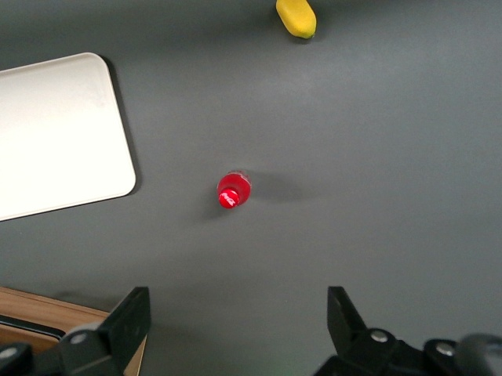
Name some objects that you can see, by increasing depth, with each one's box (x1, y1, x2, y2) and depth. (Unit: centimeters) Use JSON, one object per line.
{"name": "red bottle", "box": [216, 170, 252, 209], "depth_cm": 45.8}
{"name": "yellow fruit", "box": [276, 0, 316, 39], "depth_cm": 51.4}
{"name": "white tray", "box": [0, 53, 136, 220], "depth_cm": 57.9}

